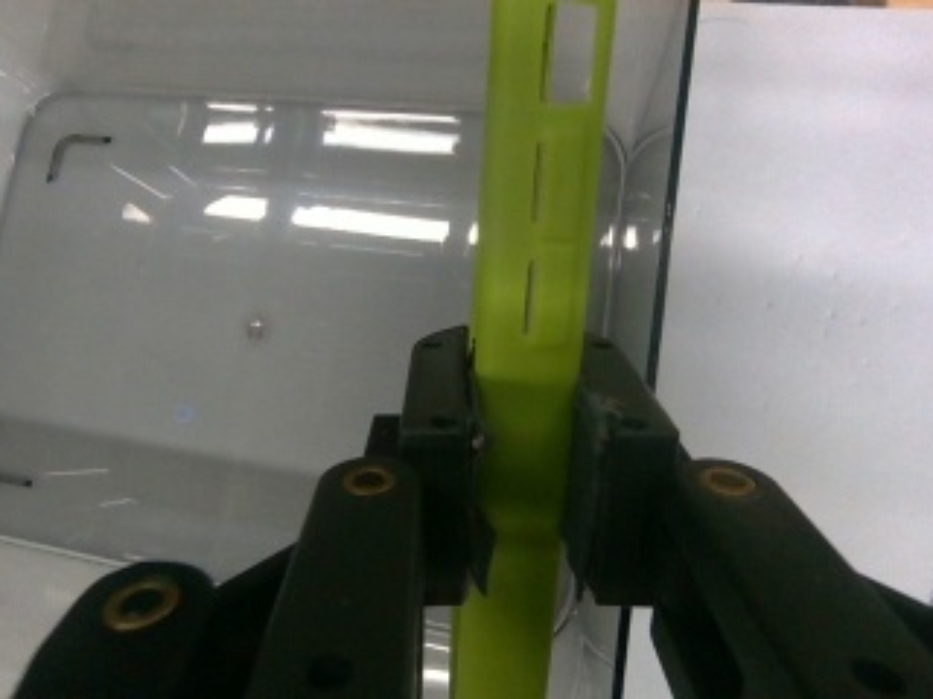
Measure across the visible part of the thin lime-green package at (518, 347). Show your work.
Actual span ≈ 1.5 cm
Edges: (472, 345), (583, 352)
Span in the image = sqrt((583 - 472)^2 + (352 - 345)^2) = 111 px
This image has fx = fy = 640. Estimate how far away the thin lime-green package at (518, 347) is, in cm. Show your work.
Depth = focal length * actual span / span in the image = 640 * 1.5 / 111 = 8.6 cm
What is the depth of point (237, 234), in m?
0.22
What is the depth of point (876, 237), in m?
0.18
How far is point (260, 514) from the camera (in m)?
0.20
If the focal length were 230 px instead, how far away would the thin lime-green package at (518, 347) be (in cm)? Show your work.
Depth = focal length * actual span / span in the image = 230 * 1.5 / 111 = 3.1 cm
